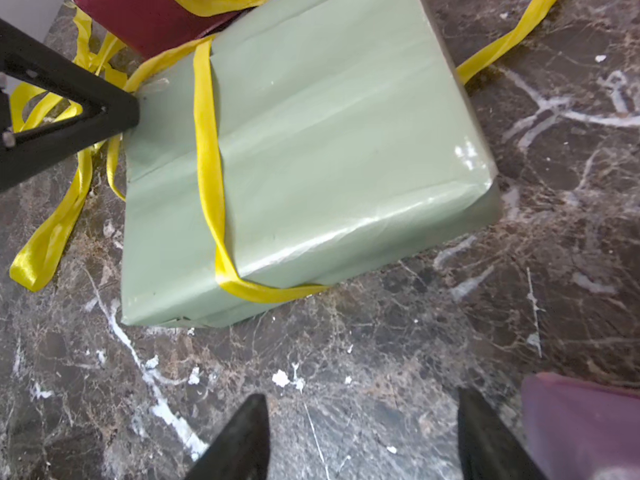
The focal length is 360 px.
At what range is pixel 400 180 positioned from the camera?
4.83 inches

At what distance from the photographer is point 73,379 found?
0.970 feet

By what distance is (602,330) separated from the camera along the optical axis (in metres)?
0.134

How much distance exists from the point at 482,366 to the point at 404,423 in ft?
0.144

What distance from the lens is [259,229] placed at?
0.149m

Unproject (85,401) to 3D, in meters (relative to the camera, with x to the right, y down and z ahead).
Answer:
(-0.162, 0.104, 0.284)

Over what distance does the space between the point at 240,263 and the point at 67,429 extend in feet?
0.752

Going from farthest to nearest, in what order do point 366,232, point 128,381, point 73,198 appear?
point 73,198, point 128,381, point 366,232

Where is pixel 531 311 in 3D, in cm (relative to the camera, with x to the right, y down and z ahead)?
(9.2, 2.9, 14.8)

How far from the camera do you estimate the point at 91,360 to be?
29.0 centimetres

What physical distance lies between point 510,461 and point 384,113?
4.16 inches

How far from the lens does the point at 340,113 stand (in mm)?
140

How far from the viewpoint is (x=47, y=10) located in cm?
52.3

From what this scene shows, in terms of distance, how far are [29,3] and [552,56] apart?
653 mm

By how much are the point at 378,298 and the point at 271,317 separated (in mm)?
67

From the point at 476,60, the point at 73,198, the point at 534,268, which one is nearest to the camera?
the point at 534,268

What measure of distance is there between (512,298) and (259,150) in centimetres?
12.7

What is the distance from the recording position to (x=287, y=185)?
14.6 cm

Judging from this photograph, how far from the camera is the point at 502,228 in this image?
160 millimetres

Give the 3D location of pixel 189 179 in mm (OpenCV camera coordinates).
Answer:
(-60, -27, 174)

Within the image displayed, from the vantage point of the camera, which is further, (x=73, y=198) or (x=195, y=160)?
(x=73, y=198)

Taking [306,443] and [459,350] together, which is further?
[306,443]

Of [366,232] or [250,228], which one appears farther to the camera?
[250,228]
